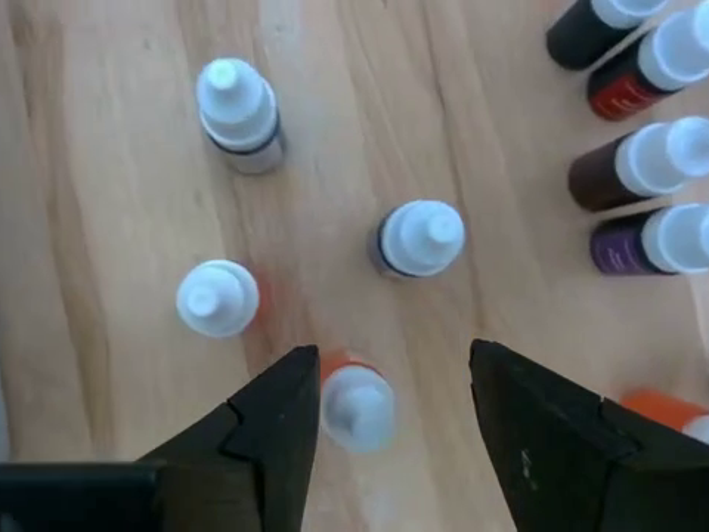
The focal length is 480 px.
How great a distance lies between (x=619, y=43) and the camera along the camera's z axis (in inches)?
5.20

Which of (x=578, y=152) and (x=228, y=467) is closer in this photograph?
(x=228, y=467)

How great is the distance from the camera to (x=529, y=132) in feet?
0.477

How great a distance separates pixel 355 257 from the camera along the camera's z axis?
0.139 m

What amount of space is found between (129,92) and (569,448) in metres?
0.138

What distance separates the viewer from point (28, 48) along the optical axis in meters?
0.132

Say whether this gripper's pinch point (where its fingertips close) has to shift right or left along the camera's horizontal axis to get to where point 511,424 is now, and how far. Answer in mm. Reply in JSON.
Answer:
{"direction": "right", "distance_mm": 20}

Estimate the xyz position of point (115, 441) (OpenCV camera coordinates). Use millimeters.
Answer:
(-66, 48, 130)

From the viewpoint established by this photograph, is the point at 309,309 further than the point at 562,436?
Yes

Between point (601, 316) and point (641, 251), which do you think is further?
point (601, 316)

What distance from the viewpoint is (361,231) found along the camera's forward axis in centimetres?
13.9

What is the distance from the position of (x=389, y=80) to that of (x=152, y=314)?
0.096 meters

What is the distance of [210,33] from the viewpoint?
0.450 feet

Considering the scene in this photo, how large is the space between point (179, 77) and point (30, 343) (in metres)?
0.085

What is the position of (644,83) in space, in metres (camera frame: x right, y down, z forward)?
(0.076, -0.048, 0.126)

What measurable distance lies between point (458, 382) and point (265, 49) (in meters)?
0.112

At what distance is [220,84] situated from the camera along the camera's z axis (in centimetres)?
9.4

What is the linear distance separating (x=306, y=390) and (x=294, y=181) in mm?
71

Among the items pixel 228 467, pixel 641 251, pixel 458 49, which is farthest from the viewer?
pixel 458 49

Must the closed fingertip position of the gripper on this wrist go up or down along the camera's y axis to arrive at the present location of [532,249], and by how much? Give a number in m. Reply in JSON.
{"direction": "up", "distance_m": 0.025}

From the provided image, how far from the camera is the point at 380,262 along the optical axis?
0.138 meters

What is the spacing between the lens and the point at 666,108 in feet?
0.493

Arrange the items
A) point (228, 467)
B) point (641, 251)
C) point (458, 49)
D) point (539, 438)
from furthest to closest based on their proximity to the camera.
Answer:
1. point (458, 49)
2. point (641, 251)
3. point (539, 438)
4. point (228, 467)

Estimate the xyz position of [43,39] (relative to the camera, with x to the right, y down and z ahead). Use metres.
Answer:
(-0.087, -0.064, 0.132)

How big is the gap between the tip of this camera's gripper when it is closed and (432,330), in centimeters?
3.4

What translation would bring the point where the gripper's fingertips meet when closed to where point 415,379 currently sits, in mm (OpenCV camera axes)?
(9, 13, 30)
